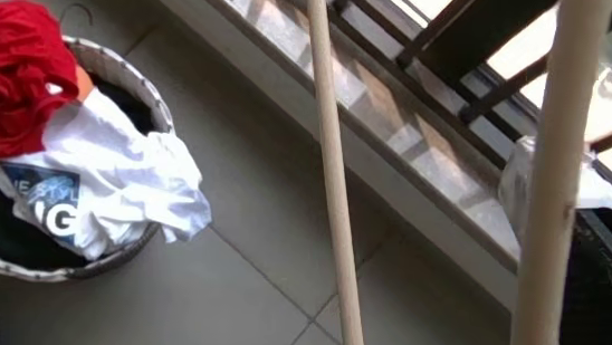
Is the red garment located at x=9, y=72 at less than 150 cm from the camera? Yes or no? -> Yes.
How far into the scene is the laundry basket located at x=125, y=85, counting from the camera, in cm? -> 106.3 cm.
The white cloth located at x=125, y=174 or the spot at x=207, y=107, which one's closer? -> The white cloth located at x=125, y=174.
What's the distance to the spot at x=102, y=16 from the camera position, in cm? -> 138.6 cm.
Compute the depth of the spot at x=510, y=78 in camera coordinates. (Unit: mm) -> 1020 mm.
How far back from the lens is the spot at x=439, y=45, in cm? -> 108.5 cm.
